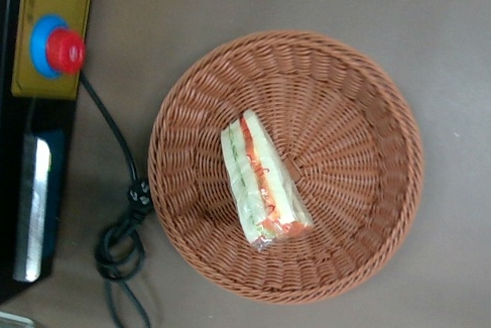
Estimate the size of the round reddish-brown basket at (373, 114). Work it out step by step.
Real size ≈ 29.1 cm
Edges: (148, 167), (422, 167)
Size in pixels = 422 - 148 = 274 px
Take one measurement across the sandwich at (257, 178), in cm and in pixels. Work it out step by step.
Real size ≈ 5.7 cm
Edges: (232, 192), (283, 166)
Size in pixels = √((283 - 232)² + (192 - 166)²) = 57 px
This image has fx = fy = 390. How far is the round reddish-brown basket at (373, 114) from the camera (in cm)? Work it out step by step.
Distance from the camera = focal length × real size / size in pixels = 390 × 29.1 / 274 = 41.4 cm
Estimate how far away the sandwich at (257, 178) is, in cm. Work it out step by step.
Distance from the camera = focal length × real size / size in pixels = 390 × 5.7 / 57 = 39.0 cm
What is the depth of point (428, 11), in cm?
42.4
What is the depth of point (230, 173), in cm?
40.4
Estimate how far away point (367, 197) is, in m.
0.46
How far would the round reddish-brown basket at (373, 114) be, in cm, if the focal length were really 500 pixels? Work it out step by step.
Distance from the camera = focal length × real size / size in pixels = 500 × 29.1 / 274 = 53.1 cm
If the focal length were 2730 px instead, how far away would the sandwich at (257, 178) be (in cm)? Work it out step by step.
Distance from the camera = focal length × real size / size in pixels = 2730 × 5.7 / 57 = 273.0 cm
